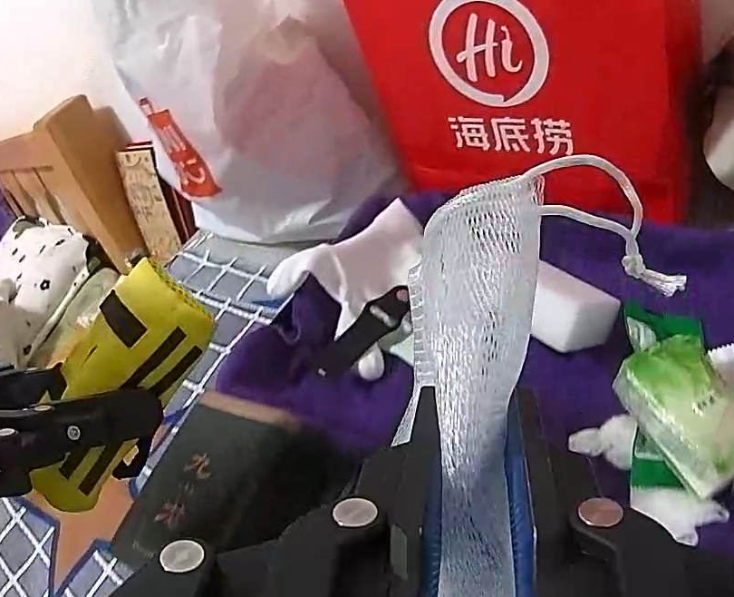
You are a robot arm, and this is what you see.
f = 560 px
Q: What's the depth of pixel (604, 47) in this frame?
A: 275 mm
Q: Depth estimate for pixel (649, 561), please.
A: 59 mm
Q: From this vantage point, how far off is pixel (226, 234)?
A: 562 mm
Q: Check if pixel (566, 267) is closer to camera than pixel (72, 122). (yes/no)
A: Yes
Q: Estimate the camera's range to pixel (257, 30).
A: 394 mm
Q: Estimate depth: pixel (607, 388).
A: 292 mm
